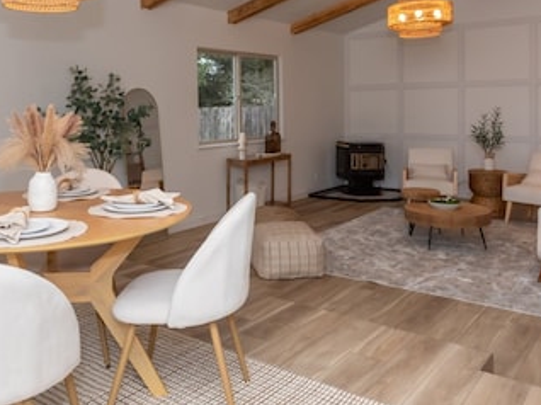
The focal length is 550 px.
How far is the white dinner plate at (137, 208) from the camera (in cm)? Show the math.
Edges: (101, 209), (173, 208)
Real size ≈ 31.3 cm
Size in the image = √((173 - 101)² + (209 - 208)²) = 72 px
Depth = focal length × real size / size in the image = 550 × 31.3 / 72 = 239.1 cm
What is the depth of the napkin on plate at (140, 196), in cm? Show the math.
Edges: (103, 195), (177, 198)
Real size ≈ 34.7 cm
Size in the image = √((177 - 103)² + (198 - 195)²) = 74 px
Depth = focal length × real size / size in the image = 550 × 34.7 / 74 = 257.9 cm
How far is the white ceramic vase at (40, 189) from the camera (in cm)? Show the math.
Edges: (42, 171), (42, 212)
Real size ≈ 18.4 cm
Size in the image = 212 - 171 = 41 px
Depth = focal length × real size / size in the image = 550 × 18.4 / 41 = 246.8 cm
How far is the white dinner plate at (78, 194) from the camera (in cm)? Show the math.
Edges: (58, 196), (99, 192)
Real size ≈ 22.0 cm
Size in the image = √((99 - 58)² + (196 - 192)²) = 41 px
Depth = focal length × real size / size in the image = 550 × 22.0 / 41 = 295.1 cm
